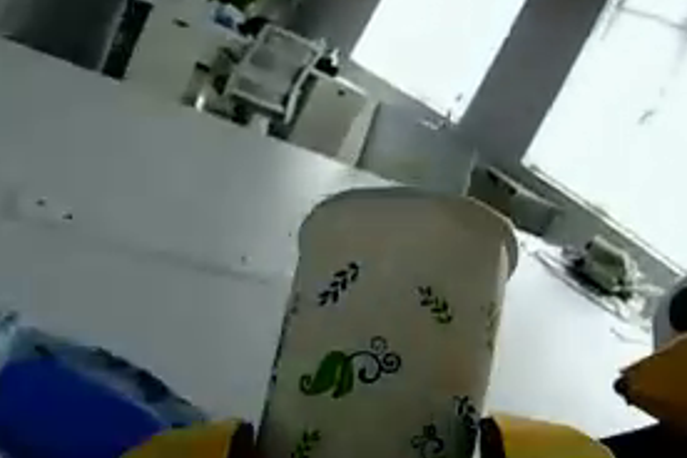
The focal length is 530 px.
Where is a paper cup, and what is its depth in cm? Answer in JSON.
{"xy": [392, 314], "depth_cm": 10.6}
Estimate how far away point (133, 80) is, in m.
2.912
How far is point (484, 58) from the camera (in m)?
3.405
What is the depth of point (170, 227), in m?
0.545
